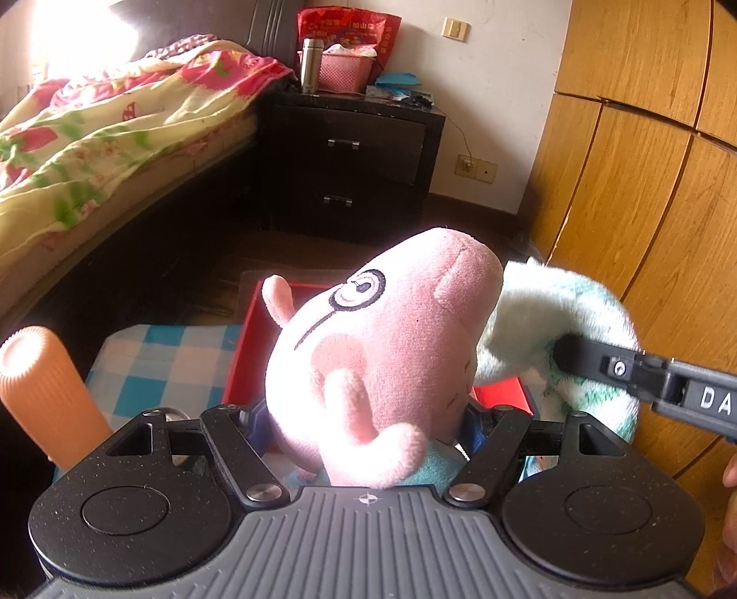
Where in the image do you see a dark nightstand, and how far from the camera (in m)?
[355,161], 0.946 m

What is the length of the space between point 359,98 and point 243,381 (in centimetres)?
89.2

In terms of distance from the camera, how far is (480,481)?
0.07 meters

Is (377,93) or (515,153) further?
(515,153)

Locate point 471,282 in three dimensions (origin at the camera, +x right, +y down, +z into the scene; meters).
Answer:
(0.032, -0.009, 0.101)

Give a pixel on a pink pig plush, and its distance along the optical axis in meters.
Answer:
(383, 350), 0.093 meters

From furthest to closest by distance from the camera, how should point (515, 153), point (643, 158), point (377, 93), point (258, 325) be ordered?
point (515, 153) > point (377, 93) > point (643, 158) > point (258, 325)

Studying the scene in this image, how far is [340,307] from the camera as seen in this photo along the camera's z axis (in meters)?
0.10

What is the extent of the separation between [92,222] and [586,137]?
1217 millimetres

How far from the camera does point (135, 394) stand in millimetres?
312

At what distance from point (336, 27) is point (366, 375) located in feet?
4.33

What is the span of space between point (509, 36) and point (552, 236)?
800mm

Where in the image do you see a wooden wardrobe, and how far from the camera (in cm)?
(645, 184), 54.3 cm

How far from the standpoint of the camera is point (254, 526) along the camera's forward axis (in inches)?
2.03

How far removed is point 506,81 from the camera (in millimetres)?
1025

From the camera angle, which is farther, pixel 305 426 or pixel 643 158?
pixel 643 158

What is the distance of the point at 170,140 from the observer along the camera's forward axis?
0.53 m

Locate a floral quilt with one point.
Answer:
[92,138]

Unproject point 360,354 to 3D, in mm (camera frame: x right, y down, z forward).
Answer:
(-2, 12, 93)

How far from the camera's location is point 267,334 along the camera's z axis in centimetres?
38.5

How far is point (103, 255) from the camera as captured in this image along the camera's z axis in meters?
0.44

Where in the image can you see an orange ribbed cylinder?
(42,392)

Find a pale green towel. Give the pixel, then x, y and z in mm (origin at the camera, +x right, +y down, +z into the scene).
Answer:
[530, 314], at (71, 1, 138)
